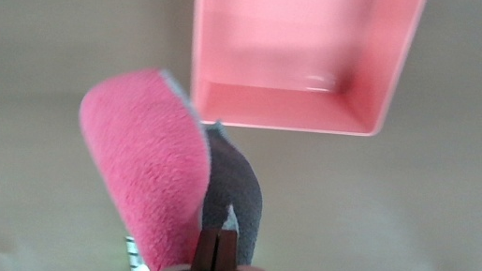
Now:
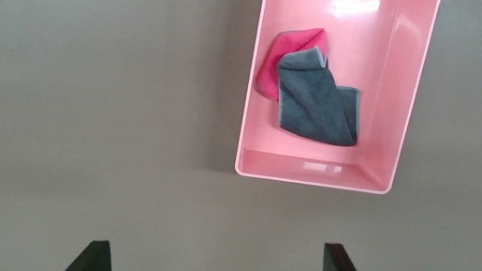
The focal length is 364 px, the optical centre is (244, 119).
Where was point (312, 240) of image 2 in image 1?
[294, 172]
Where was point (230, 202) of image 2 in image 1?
hidden
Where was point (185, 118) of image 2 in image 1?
[139, 49]
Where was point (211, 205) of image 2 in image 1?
hidden
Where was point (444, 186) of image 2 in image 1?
[447, 114]
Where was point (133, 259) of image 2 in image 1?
[107, 195]
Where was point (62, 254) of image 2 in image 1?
[34, 193]
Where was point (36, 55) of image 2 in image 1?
out of view
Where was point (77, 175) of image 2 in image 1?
[28, 117]
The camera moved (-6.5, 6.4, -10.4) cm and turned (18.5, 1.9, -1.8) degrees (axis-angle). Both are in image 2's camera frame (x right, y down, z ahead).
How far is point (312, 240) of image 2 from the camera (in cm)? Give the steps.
Same point in image 1: (294, 172)
Lens distortion: small
Without the rotation = (294, 172) rotated by (-18.5, -1.9, 1.8) degrees = (283, 304)
Shift in y = 304 - 240 = 64 px
Pixels from centre = 304 - 119 = 185 px
Depth = (focal length × move down - pixels from centre × move ahead) / shift = (364 × 6.4 - 185 × (-10.4)) / 64 = (2329.6 - (-1924)) / 64 = 4253.6 / 64 = 66.5 cm
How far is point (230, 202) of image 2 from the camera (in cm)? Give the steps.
Same point in image 1: hidden, so can't triangulate
Depth by eye ≈ 64.5 cm
